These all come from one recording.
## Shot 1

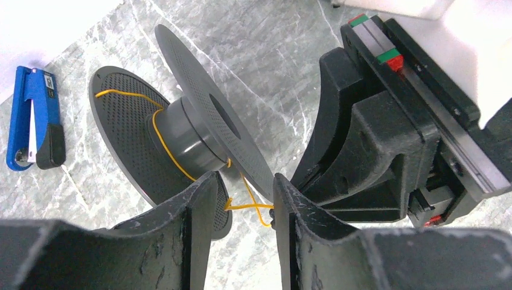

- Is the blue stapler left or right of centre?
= left
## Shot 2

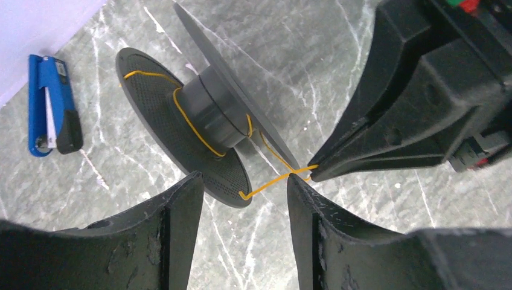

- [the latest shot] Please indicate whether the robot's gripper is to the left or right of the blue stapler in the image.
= right
